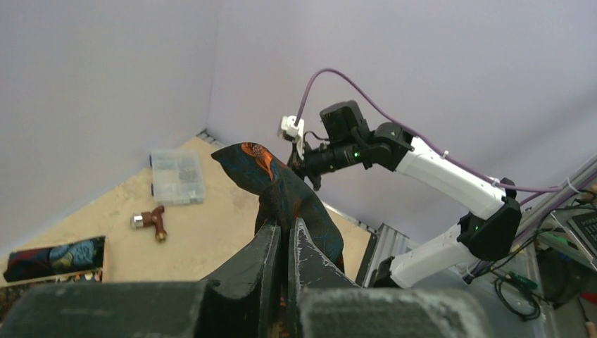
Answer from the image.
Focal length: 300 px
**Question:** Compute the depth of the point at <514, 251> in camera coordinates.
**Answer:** That's 71.9 centimeters.

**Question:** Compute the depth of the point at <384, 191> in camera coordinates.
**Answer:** That's 96.3 centimeters.

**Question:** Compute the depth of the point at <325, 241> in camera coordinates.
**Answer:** That's 15.8 centimeters.

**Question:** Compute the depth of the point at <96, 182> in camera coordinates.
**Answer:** That's 76.7 centimeters.

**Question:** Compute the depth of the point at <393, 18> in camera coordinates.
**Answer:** That's 70.4 centimeters.

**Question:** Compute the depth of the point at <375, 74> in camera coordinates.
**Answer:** That's 78.6 centimeters.

